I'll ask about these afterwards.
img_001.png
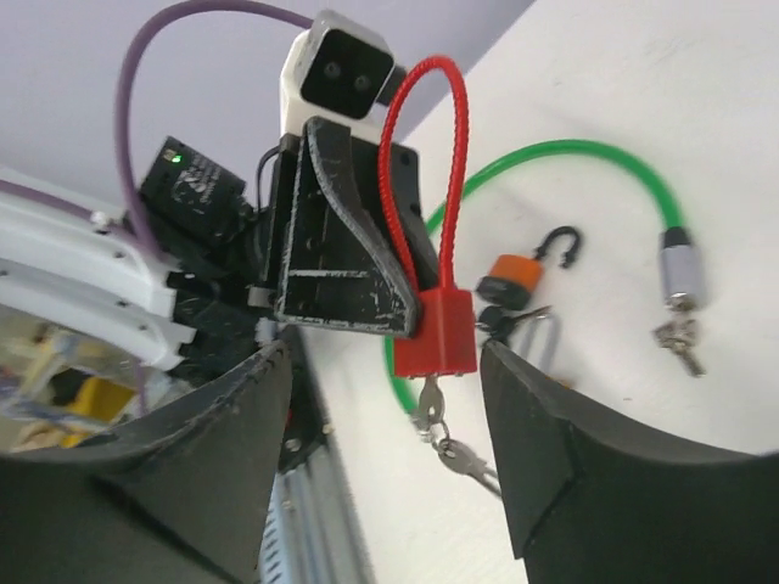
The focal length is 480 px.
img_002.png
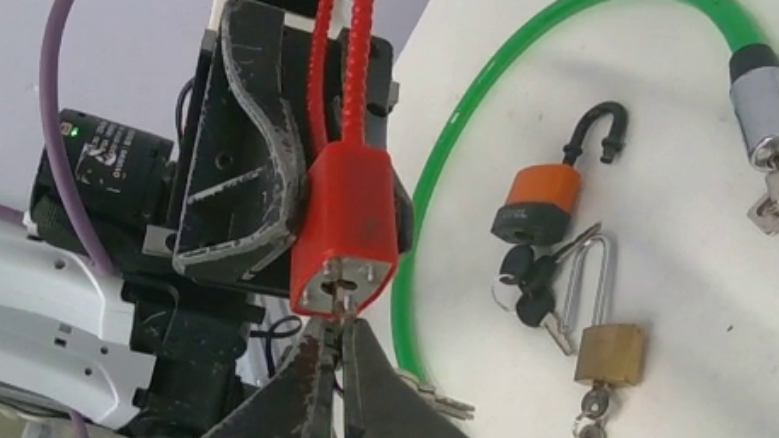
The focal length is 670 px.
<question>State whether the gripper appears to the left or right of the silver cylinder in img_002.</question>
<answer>left</answer>
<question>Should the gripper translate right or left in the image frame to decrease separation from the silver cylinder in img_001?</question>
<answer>right</answer>
